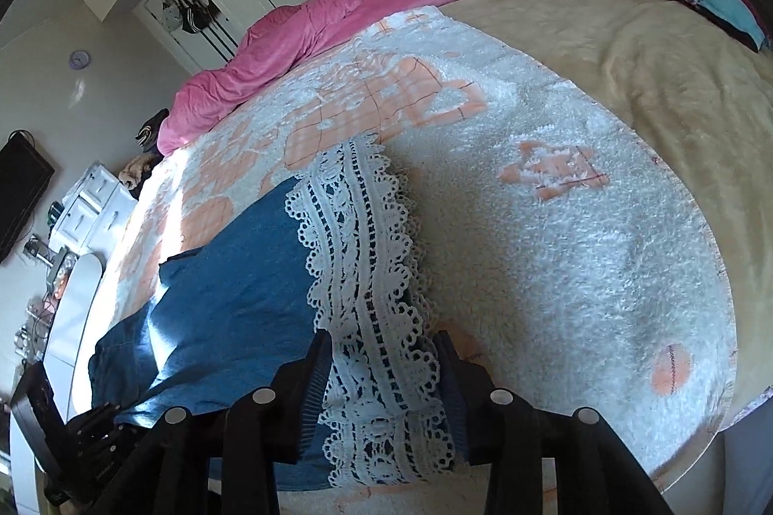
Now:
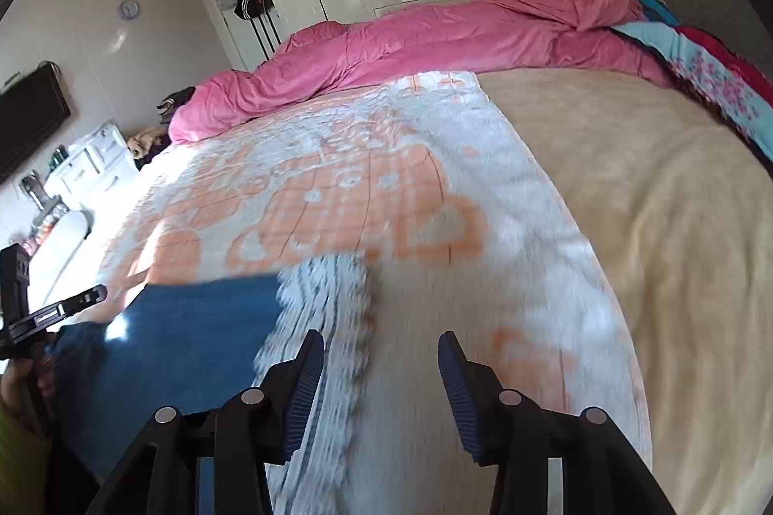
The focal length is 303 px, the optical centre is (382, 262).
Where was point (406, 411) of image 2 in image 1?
[470, 215]
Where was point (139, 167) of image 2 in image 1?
[136, 194]
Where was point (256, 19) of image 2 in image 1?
[206, 29]
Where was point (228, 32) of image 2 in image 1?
[182, 50]
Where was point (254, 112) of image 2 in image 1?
[239, 99]
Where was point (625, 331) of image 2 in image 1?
[623, 125]
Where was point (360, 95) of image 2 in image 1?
[336, 51]
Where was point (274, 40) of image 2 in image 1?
[229, 43]
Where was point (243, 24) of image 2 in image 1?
[195, 38]
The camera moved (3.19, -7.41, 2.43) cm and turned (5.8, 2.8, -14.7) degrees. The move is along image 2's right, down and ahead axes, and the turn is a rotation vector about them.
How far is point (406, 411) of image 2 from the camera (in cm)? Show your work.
In image 1: (470, 215)
Lens distortion: too large to triangulate
Depth: about 14.1 cm
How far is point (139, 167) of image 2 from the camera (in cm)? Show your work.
In image 1: (136, 194)
Lens distortion: too large to triangulate
Depth: about 137.5 cm
